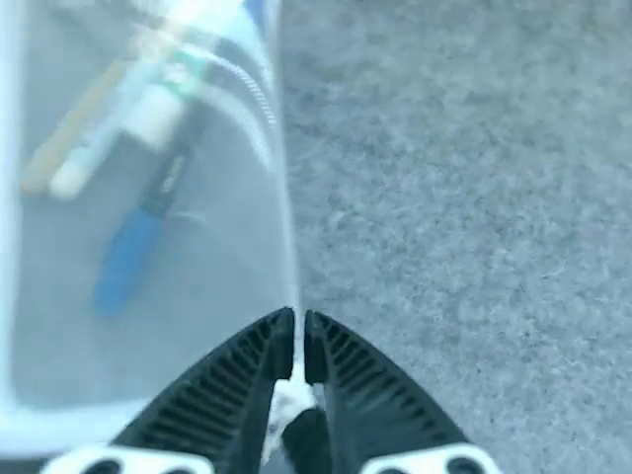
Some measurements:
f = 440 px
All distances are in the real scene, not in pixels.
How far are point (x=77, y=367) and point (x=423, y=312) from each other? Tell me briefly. Roughly 139 millimeters.
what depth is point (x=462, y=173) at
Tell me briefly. Roughly 196 millimeters from the viewpoint.
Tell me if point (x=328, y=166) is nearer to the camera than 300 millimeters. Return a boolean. True
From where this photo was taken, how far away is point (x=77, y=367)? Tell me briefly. Around 174 millimeters.
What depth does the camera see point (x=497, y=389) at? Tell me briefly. 179 millimeters or so.
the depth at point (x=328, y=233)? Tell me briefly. I'd estimate 189 millimeters.
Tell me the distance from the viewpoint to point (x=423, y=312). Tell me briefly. Roughly 184 millimeters.
